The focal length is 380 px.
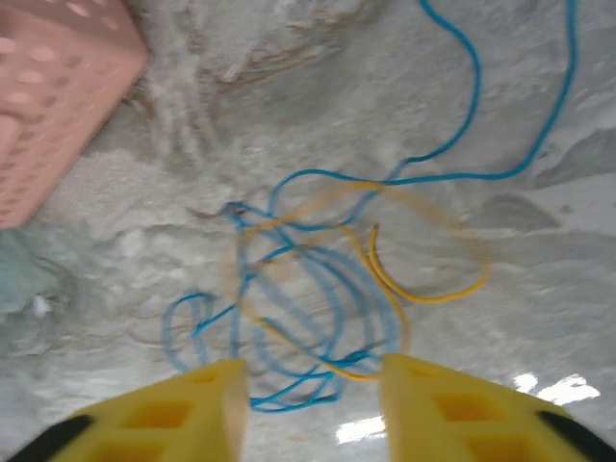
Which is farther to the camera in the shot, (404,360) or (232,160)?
(232,160)

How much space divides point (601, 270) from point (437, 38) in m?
0.099

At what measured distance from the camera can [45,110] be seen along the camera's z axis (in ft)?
0.635

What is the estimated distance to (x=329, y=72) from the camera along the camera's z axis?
16.0 cm

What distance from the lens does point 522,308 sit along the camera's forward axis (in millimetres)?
136

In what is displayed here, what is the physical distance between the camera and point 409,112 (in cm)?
14.6

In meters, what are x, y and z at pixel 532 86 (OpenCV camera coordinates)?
(0.076, -0.049, 0.126)

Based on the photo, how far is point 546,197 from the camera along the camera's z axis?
128mm

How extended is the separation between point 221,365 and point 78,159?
9.01 inches

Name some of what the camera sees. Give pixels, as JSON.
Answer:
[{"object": "yellow cable", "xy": [425, 300]}]

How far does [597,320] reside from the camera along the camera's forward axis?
0.126 meters

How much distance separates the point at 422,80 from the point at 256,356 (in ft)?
0.504

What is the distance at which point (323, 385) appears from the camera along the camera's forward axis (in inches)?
7.13

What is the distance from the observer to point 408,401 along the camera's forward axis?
0.223ft

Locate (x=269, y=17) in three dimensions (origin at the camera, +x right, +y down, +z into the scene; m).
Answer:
(-0.018, -0.098, 0.170)

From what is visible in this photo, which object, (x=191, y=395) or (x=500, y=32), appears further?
(x=500, y=32)

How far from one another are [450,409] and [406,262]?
8.6 centimetres

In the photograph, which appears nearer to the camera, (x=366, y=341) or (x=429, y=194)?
(x=429, y=194)
